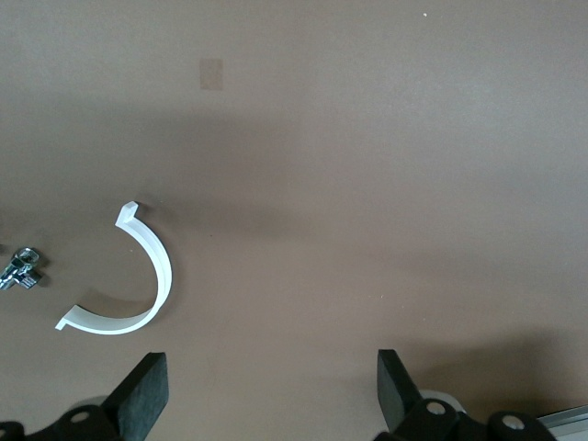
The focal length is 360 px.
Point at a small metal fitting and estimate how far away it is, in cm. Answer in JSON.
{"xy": [18, 266], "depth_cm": 42.5}
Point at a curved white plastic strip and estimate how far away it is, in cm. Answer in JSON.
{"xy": [164, 276], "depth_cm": 42.5}
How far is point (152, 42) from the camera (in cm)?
35.3
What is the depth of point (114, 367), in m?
0.486
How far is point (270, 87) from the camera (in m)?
0.363
